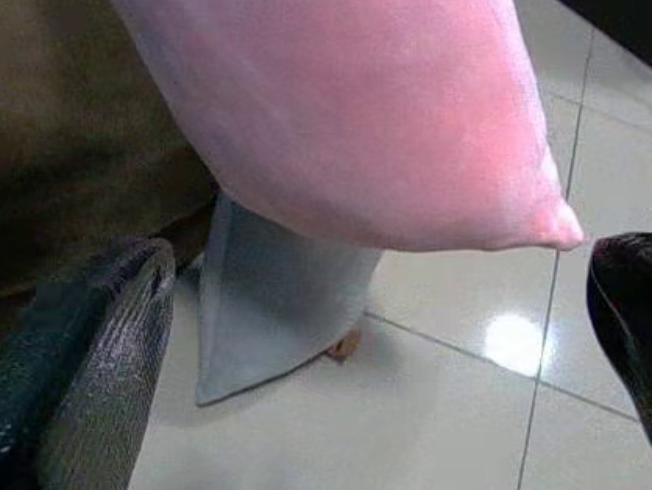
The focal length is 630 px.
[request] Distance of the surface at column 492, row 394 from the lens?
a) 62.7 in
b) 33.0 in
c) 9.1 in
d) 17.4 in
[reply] b
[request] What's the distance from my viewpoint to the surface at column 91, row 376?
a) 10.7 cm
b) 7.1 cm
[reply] b
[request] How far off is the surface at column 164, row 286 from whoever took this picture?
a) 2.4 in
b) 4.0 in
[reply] b
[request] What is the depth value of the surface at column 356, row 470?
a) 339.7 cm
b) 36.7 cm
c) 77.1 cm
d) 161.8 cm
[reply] c
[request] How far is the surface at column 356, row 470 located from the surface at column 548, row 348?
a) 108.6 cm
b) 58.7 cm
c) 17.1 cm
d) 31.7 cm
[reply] d
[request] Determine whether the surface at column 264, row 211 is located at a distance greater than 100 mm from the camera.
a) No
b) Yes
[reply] b
